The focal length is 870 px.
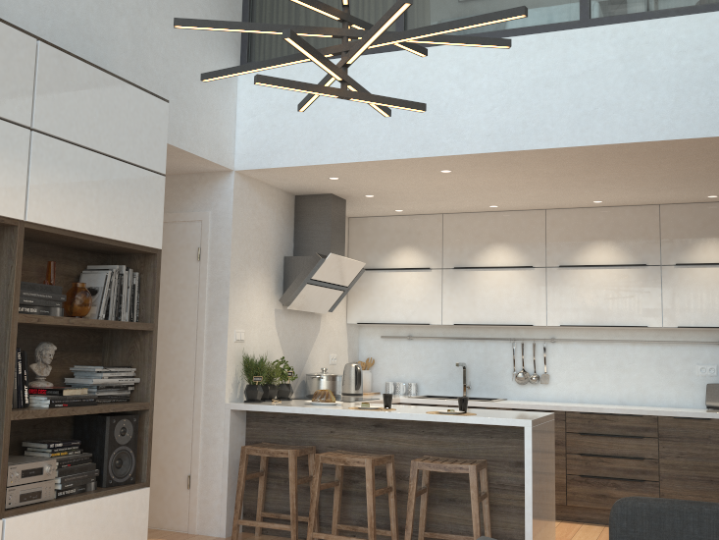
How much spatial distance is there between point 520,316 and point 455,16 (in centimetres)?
270

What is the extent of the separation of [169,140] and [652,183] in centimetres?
327

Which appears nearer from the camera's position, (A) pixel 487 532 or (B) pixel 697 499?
(A) pixel 487 532

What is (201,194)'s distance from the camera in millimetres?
5918

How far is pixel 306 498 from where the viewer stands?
5.66 m

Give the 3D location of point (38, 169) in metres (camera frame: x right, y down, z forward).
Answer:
(-1.35, -0.42, 3.58)

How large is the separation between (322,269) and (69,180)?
2.86m

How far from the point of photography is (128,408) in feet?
13.7

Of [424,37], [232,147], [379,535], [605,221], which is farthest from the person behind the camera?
[605,221]

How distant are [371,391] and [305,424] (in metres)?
2.21

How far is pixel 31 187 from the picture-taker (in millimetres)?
3545

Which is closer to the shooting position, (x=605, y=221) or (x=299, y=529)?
(x=299, y=529)

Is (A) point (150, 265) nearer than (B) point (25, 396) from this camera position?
No

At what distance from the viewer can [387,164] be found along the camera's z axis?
5577 mm

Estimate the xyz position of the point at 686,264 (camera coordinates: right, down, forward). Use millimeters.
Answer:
(2460, -44, 6715)

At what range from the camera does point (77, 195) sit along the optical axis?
3.81 m

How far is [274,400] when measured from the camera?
599cm

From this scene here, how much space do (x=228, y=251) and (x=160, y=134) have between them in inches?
58.8

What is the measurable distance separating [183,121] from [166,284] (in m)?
1.25

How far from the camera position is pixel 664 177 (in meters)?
5.84

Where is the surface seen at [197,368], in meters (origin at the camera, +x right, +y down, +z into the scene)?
(-1.08, 0.66, 5.78)

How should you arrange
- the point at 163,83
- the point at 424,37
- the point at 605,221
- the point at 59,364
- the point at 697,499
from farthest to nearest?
1. the point at 605,221
2. the point at 697,499
3. the point at 163,83
4. the point at 59,364
5. the point at 424,37

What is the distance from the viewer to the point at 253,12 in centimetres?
597
